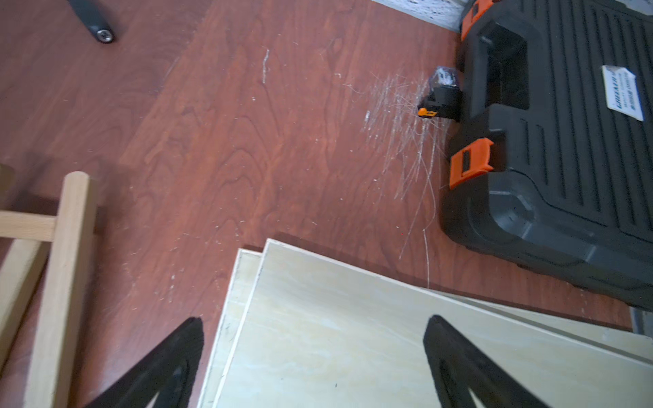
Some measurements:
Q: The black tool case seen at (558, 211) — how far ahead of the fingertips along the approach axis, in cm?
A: Estimated 11.4 centimeters.
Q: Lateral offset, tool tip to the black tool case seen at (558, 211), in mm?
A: That's 211 millimeters right.
